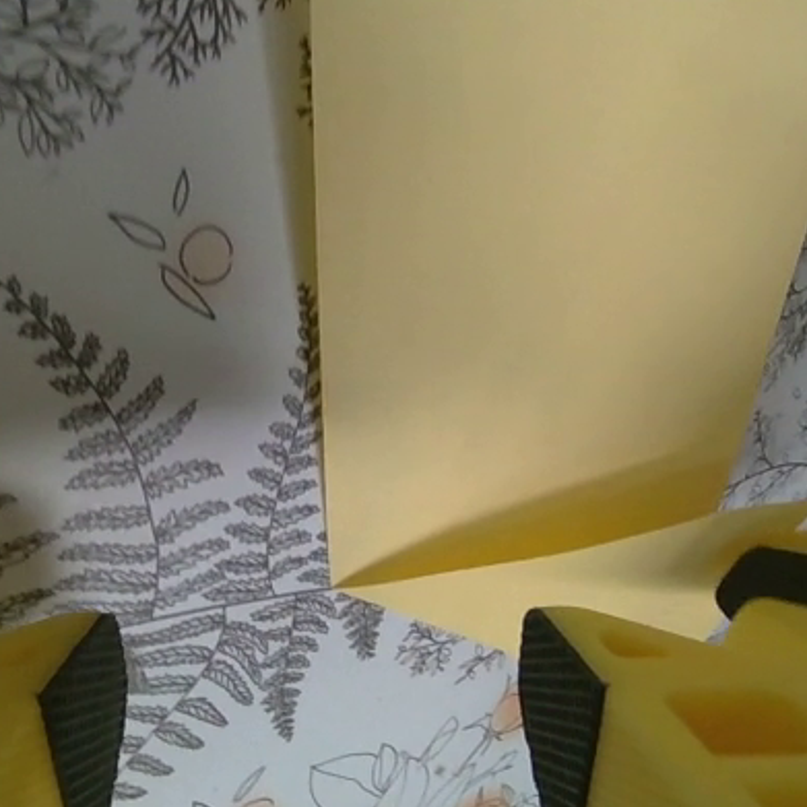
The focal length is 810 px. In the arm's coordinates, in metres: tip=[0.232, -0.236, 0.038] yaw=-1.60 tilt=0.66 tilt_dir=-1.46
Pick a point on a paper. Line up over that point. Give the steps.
Paper: at (580, 100)
Going straight down, the gripper lands at: (210, 547)
Gap right in the picture ≈ 0.055 m
Gap up in the picture ≈ 0.058 m
Picture right, in the arm's axes = (cos(yaw), sin(yaw)) = (cos(-1.60), sin(-1.60)) = (-0.029, -1.000)
Picture up, in the arm's axes = (-sin(yaw), cos(yaw)) = (1.000, -0.029)
Move = gap right × picture right + gap up × picture up = 0.055 × (-0.029, -1.000) + 0.058 × (1.000, -0.029) = (0.056, -0.057) m
New position = tip + move = (0.232, -0.236) + (0.056, -0.057) = (0.288, -0.293) m
Distance to move = √(0.056² + (-0.057)²) = 0.080 m
Lined up before the move (within 0.02 m)? 0.080 ≥ 0.02, so no
